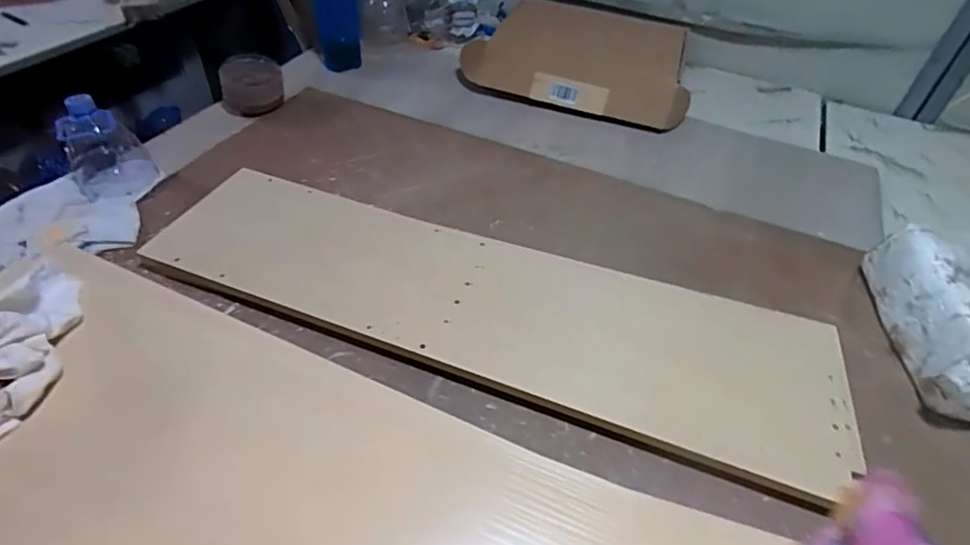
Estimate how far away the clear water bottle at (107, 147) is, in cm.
77.5
